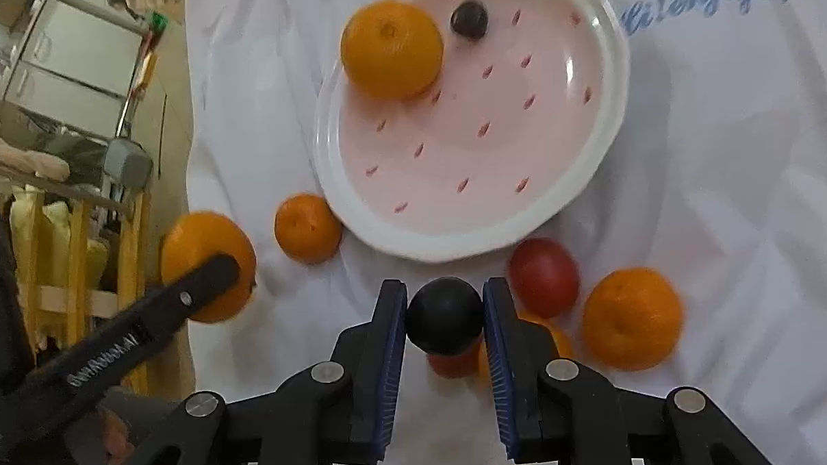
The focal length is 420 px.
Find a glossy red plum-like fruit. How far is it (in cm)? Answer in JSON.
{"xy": [544, 275], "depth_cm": 18.3}
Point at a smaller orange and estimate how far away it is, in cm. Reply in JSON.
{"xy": [392, 47], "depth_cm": 22.7}
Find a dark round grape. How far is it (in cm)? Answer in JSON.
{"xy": [468, 19], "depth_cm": 24.6}
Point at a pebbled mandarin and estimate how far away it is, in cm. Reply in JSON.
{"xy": [633, 316], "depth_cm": 14.8}
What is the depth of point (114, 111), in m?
1.85
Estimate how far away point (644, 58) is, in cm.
19.0
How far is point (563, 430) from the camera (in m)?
0.07
